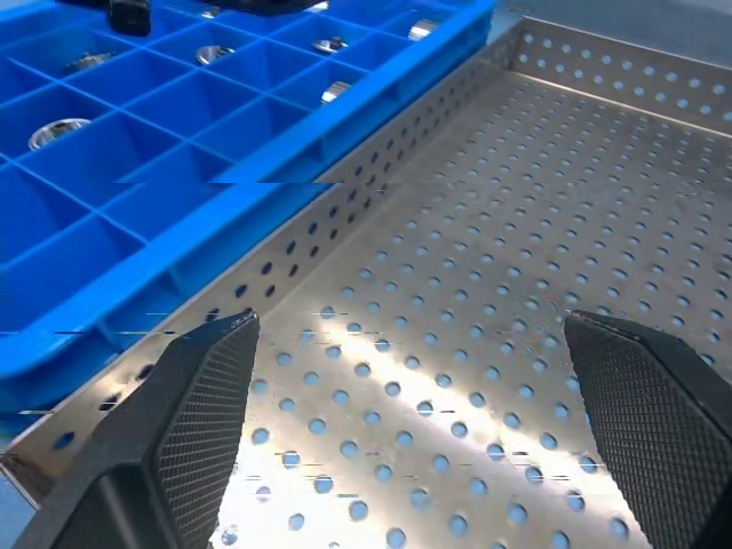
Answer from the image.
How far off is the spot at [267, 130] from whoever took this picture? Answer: 277 mm.
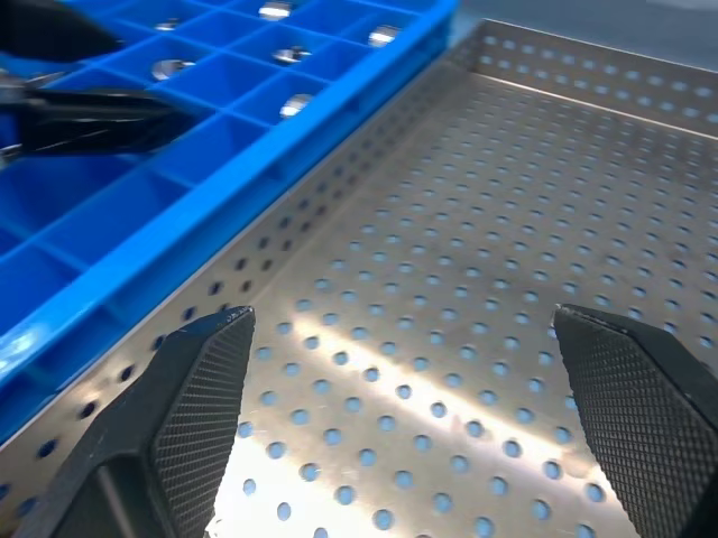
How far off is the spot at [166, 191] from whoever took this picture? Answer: 223 mm.
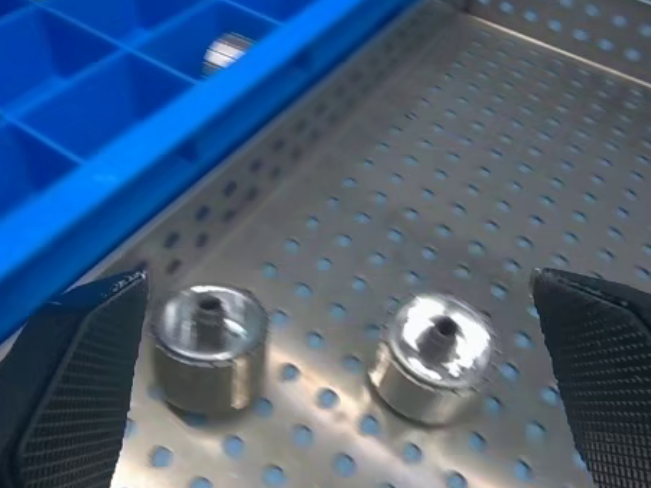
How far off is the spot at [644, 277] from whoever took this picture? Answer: 253 mm.
